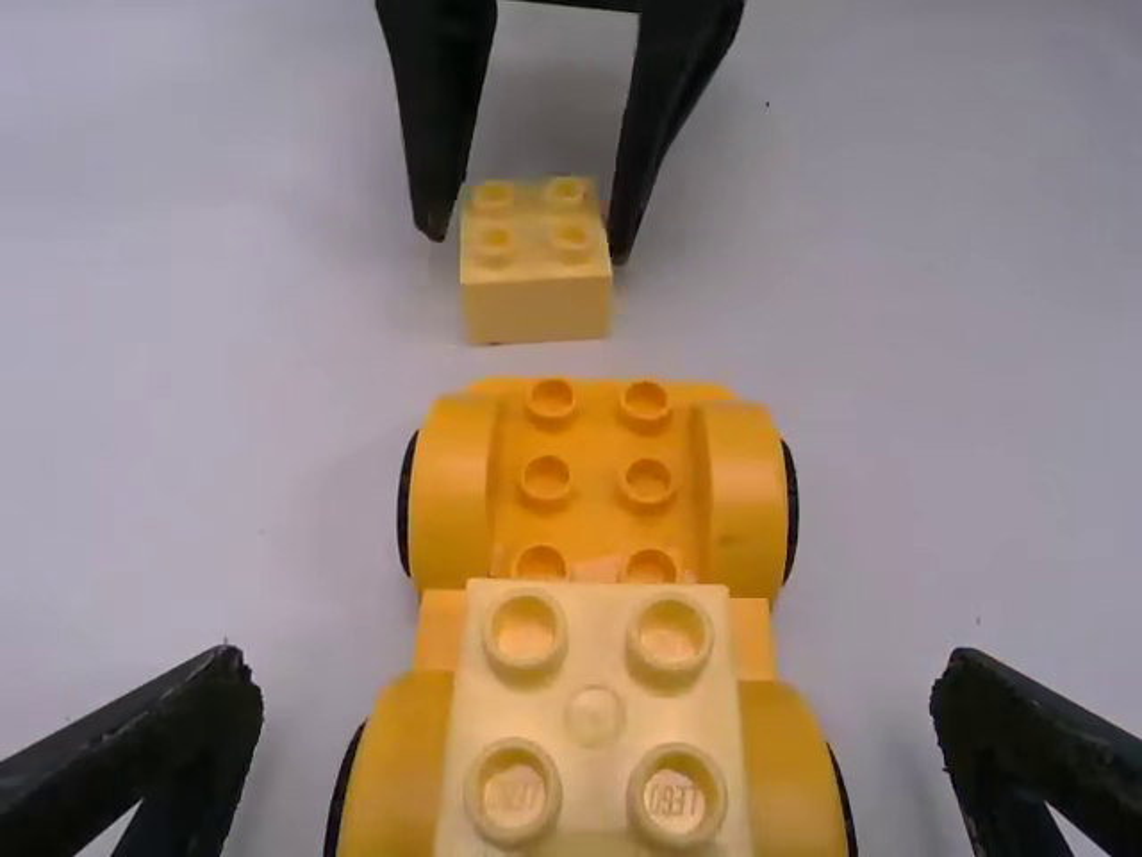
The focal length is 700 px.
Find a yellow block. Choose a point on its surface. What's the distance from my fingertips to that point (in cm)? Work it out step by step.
Where the fingertips would meet: pixel (589, 688), depth ≈ 9.5 cm
Yellow block: pixel (537, 277), depth ≈ 14.6 cm
Ahead = object depth - fingertip depth = 14.6 - 9.5 = 5.1 cm
Right of the fingertips ≈ -1.1 cm
Down from the fingertips ≈ -6.7 cm
Total distance = sqrt(ahead^2 + right^2 + down^2) = sqrt(5.1^2 + (-1.1)^2 + (-6.7)^2) = 8.5 cm
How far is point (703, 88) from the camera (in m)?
0.15
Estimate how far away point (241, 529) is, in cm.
13.2
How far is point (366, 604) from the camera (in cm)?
12.3
